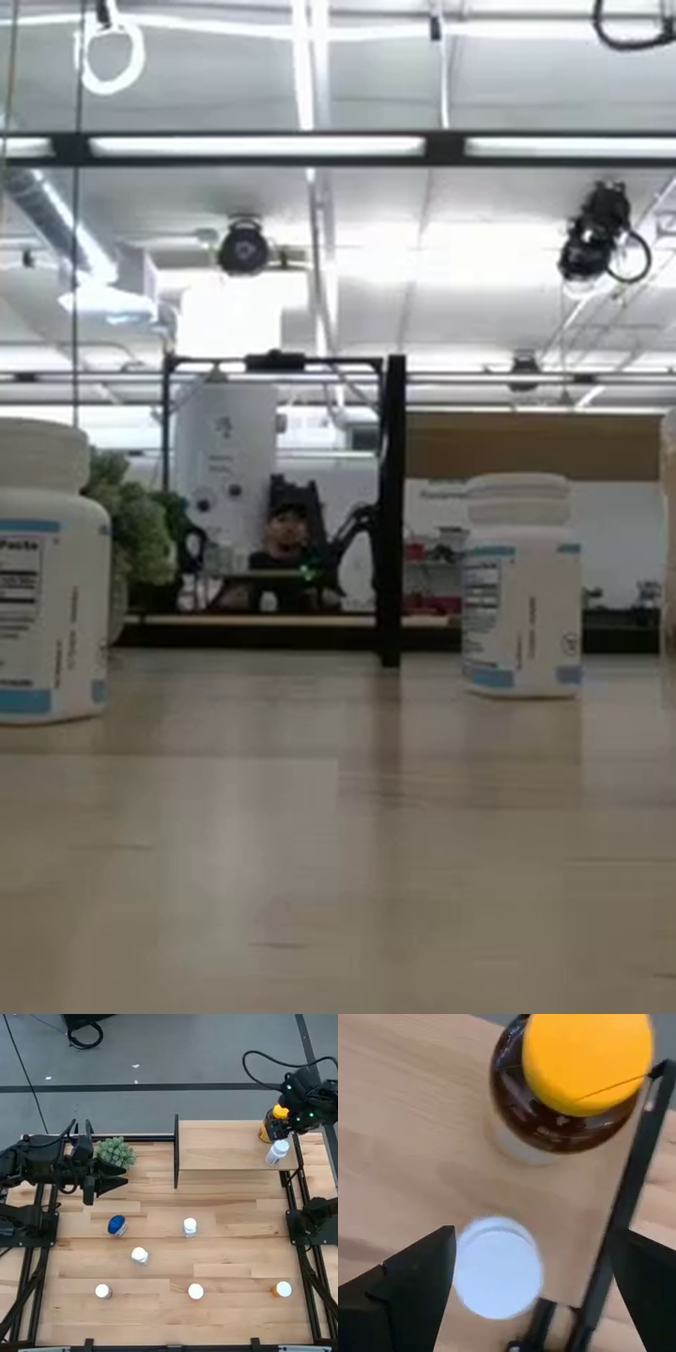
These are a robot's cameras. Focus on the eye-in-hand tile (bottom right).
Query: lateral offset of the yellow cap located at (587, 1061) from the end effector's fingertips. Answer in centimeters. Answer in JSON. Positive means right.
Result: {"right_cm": 1.6}
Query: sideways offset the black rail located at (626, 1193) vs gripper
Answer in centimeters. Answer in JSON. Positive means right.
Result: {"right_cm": 7.4}
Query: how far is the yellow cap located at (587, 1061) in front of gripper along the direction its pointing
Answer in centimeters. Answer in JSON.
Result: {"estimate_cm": 1.2}
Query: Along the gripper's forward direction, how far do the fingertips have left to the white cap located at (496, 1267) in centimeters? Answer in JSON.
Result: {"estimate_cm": 3.4}
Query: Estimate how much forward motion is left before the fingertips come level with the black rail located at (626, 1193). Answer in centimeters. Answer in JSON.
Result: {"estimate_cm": 10.3}
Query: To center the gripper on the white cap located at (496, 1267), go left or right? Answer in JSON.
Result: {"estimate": "left"}
